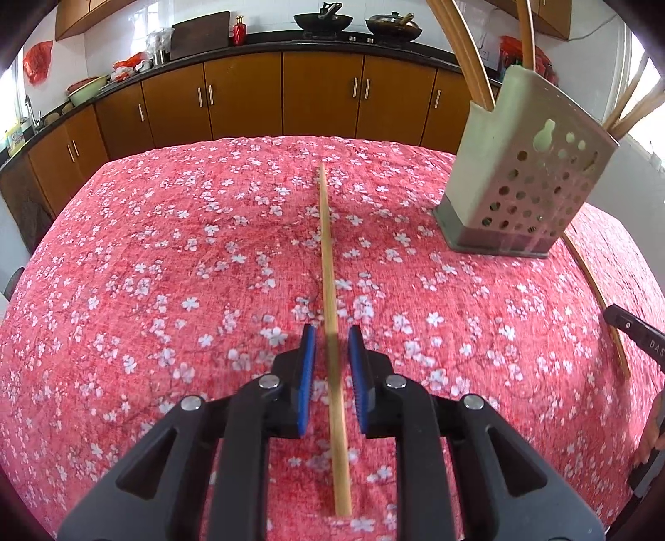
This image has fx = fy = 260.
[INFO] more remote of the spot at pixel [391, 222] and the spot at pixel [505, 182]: spot at pixel [391, 222]
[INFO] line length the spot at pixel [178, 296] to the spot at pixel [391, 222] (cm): 16.3
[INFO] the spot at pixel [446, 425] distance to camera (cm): 6.3
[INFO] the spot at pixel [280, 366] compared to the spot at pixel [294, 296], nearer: spot at pixel [280, 366]
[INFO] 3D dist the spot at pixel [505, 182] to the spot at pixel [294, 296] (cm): 15.5
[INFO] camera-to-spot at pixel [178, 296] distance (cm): 13.8
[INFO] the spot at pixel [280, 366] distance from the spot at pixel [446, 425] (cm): 6.1
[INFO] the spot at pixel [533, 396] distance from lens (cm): 10.8
